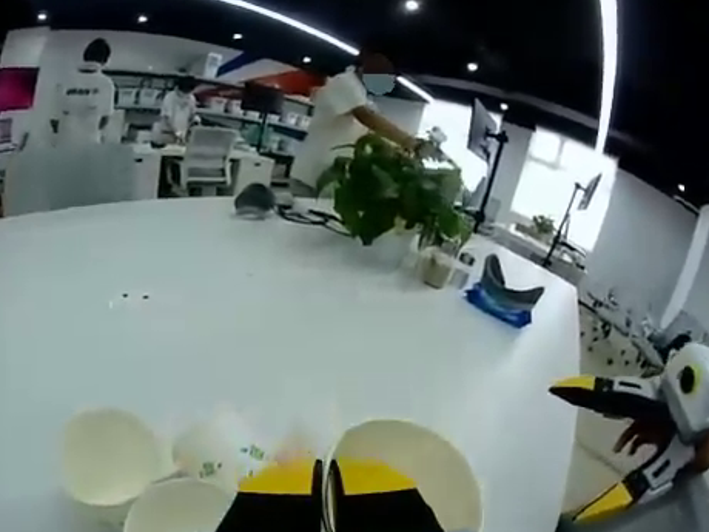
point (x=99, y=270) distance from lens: 0.453 m
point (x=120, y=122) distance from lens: 2.121 m
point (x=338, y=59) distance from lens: 5.066 m
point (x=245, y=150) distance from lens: 3.292 m
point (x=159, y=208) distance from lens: 0.850 m
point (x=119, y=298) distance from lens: 0.400 m
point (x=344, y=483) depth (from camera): 0.085 m
